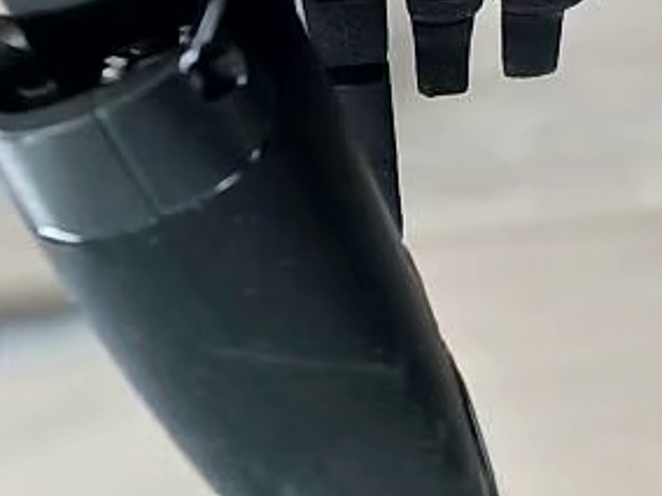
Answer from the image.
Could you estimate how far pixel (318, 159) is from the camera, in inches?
about 2.5 in
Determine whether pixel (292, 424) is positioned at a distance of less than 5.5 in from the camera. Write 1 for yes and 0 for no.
1
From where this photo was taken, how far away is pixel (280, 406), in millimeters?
about 73 mm
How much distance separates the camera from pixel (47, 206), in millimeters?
about 58 mm
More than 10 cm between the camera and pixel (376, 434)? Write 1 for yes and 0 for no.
0
